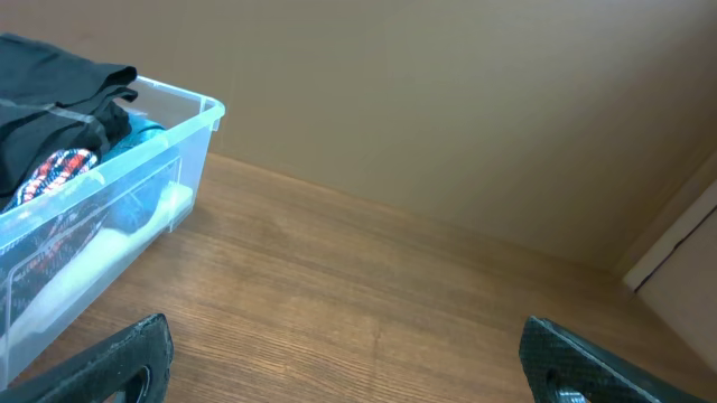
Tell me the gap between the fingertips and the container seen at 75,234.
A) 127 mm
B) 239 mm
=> B
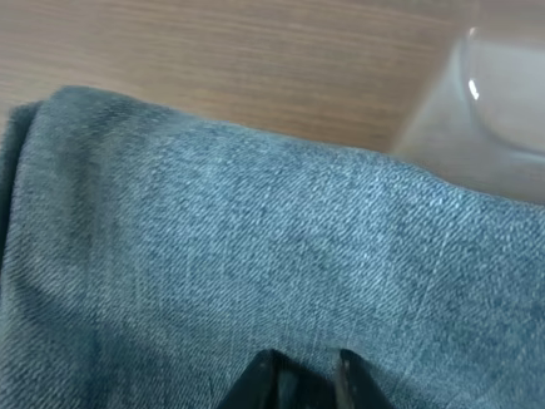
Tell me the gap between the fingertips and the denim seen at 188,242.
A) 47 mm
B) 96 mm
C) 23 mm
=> A
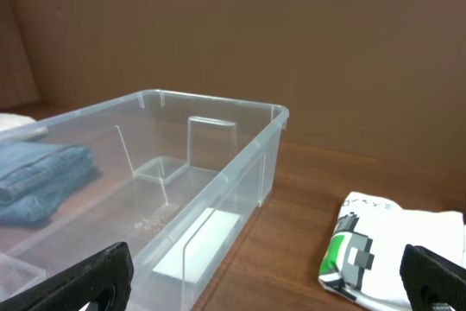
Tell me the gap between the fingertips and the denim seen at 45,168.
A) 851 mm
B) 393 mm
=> B
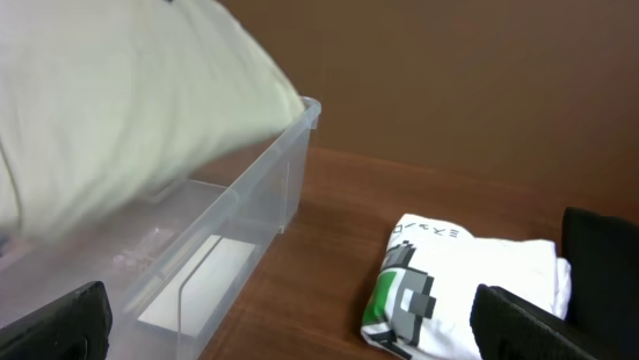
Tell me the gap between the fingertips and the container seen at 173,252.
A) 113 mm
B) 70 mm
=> A
